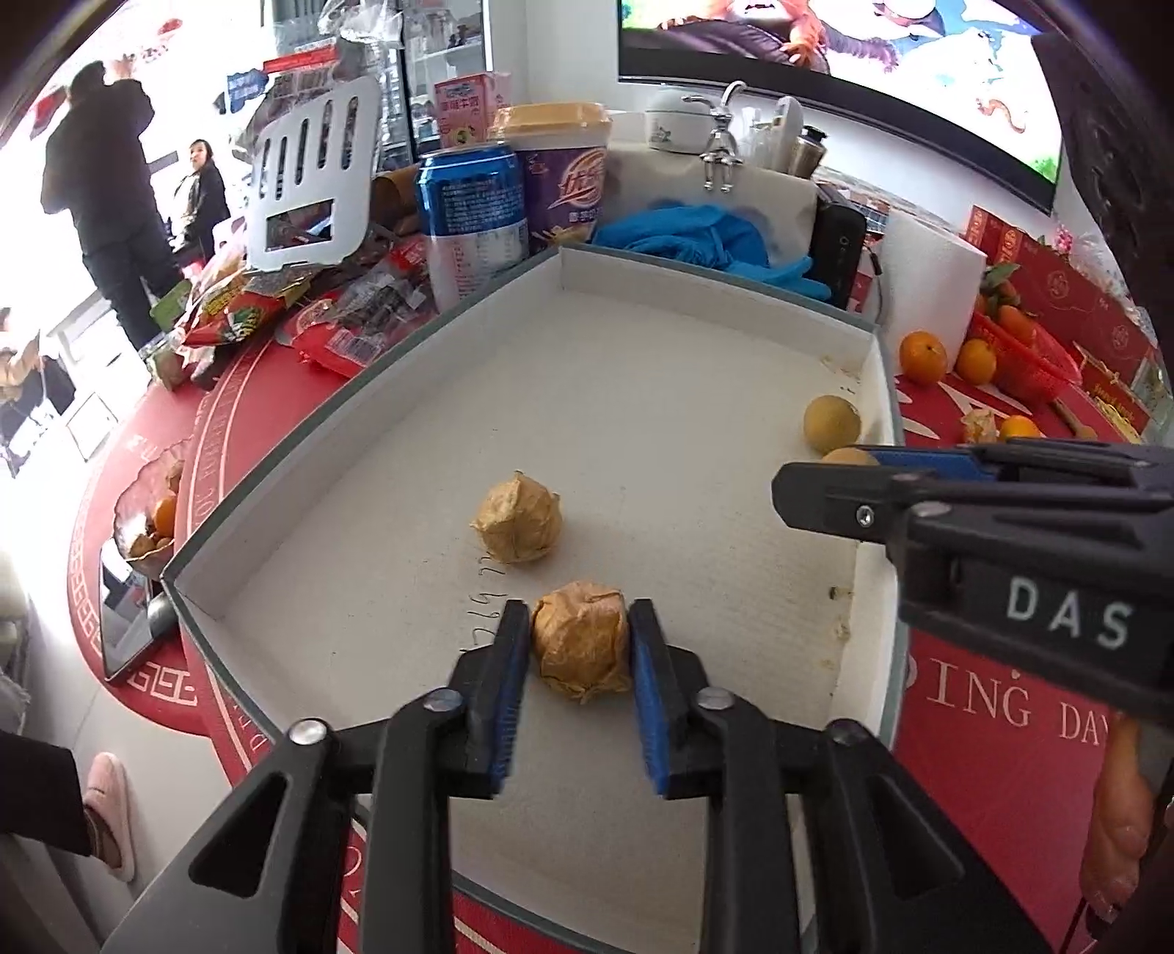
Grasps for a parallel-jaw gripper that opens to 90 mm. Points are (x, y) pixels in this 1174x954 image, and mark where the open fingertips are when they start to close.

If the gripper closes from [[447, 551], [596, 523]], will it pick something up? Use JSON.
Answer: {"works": true}

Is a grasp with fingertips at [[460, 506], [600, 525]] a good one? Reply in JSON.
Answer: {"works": true}

